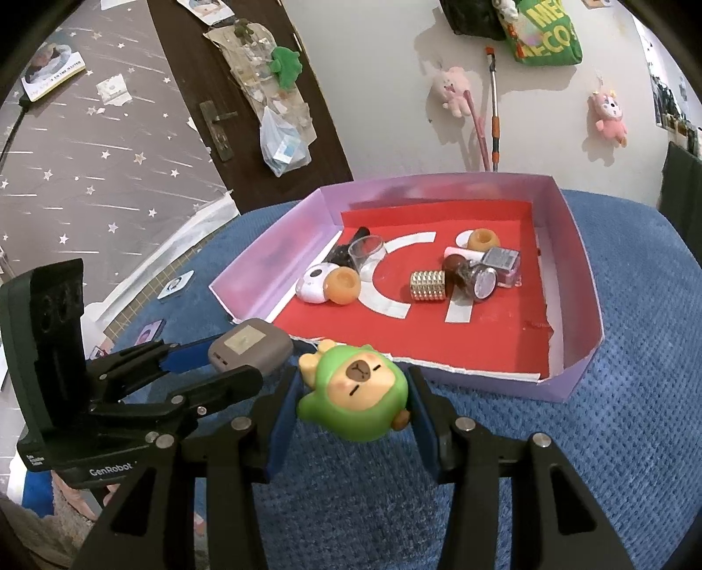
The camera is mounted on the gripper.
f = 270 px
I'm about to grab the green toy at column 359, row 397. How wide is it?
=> 3.7 centimetres
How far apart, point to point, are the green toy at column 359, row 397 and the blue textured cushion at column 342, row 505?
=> 9.8 centimetres
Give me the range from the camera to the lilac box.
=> 30.0 centimetres
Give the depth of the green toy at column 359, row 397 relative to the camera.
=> 9.3 centimetres
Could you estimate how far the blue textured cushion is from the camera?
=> 13.2 centimetres
